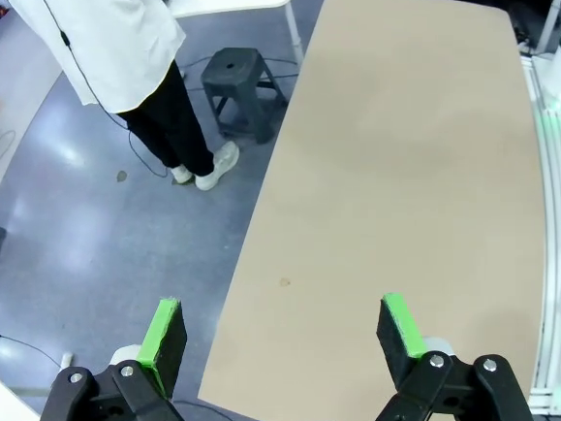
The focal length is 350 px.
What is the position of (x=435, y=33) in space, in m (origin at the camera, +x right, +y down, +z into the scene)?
(0.432, -0.493, 0.829)

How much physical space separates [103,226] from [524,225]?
2.045 m

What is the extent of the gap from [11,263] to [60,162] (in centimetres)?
84.1

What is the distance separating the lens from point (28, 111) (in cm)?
271.4

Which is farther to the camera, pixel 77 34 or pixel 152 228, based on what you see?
pixel 152 228

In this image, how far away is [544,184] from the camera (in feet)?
2.398

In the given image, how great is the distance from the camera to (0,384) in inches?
26.78

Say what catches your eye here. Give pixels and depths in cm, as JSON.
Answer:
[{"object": "dark stool", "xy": [239, 78], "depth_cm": 156.1}]

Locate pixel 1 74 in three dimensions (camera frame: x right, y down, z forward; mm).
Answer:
(-3236, -1572, 2921)

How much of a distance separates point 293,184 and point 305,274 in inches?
7.55

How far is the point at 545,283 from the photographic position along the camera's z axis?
2.100ft

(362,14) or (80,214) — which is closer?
(362,14)

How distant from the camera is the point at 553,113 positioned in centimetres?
79.8

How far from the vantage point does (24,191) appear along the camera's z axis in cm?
225.1

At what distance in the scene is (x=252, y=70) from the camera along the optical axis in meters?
1.577

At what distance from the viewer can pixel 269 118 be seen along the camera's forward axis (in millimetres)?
1963

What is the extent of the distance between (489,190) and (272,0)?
91.6 cm

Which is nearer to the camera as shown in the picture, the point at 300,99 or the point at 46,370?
the point at 300,99
